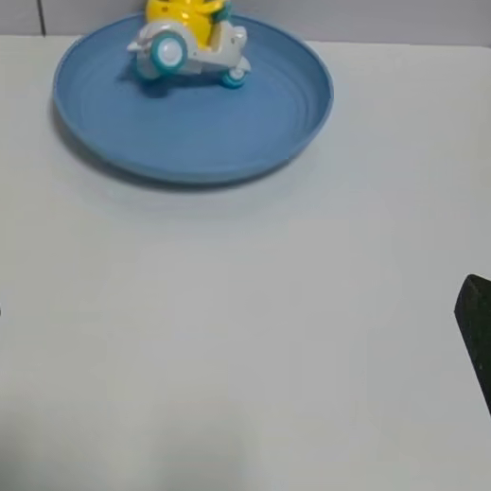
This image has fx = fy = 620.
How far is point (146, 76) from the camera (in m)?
0.461
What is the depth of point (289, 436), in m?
0.307
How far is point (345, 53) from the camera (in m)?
0.518
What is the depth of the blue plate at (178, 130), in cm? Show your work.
Real size ~ 19.7 cm
Opposite edges: (54, 98), (331, 103)
Apparent size = sqrt((331 - 54)**2 + (103 - 98)**2) = 277 px
Distance from the camera = focal length * real size / apparent size = 620 * 19.7 / 277 = 44.1 cm
